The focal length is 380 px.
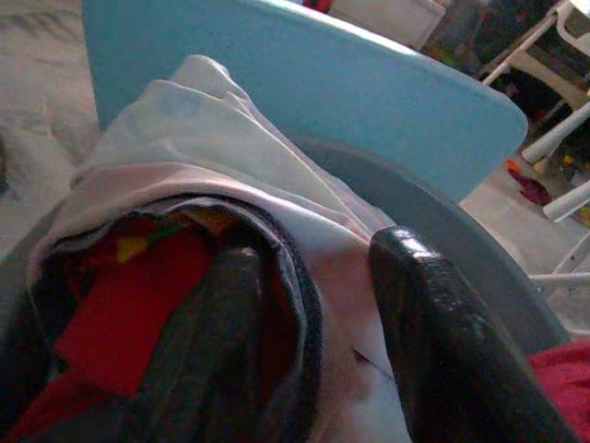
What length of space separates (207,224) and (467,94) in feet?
1.00

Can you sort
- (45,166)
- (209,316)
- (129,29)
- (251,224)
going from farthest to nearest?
(45,166) > (129,29) > (251,224) > (209,316)

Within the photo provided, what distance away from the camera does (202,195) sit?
0.10m

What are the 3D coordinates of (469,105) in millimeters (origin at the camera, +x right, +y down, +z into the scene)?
(154, -103, 328)

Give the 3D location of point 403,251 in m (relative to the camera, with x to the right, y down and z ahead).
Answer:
(0.023, 0.007, 0.081)

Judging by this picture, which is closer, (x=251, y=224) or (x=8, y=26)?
(x=251, y=224)

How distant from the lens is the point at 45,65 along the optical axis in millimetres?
1005

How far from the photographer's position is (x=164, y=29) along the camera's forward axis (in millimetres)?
243

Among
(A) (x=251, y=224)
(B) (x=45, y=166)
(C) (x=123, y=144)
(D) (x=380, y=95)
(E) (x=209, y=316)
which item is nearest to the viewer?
(E) (x=209, y=316)

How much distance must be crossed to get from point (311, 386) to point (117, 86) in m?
0.26

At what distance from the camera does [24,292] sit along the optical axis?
0.12 metres

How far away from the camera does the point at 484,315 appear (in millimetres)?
61

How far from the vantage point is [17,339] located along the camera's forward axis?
0.12 m

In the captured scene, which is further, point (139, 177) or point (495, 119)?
point (495, 119)

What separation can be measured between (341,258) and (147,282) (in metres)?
0.05

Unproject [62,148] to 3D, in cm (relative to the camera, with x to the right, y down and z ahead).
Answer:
(-56.5, -17.6, 88.1)

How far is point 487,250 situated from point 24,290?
287 mm

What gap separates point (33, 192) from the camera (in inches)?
31.29

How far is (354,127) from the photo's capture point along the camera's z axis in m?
0.32

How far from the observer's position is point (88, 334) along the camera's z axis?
10.1 centimetres

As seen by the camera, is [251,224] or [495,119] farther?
[495,119]

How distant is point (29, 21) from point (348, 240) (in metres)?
1.39

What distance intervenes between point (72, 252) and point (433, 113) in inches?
12.06
